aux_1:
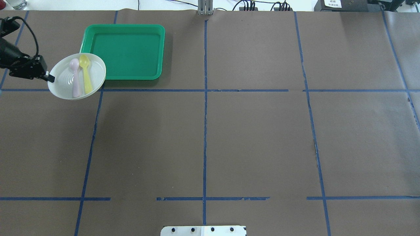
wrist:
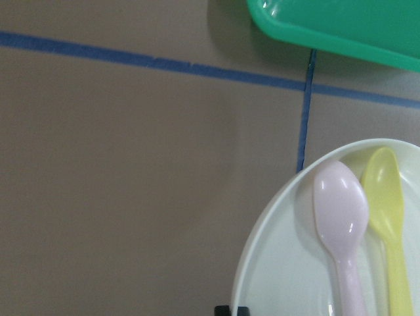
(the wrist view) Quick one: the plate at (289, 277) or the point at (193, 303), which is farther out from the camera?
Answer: The point at (193, 303).
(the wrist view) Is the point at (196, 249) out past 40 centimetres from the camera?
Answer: No.
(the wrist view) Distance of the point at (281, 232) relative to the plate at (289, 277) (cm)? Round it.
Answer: 3 centimetres.
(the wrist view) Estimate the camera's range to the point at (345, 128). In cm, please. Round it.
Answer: 36 centimetres.
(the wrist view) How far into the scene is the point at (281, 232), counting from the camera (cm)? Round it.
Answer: 18 centimetres.
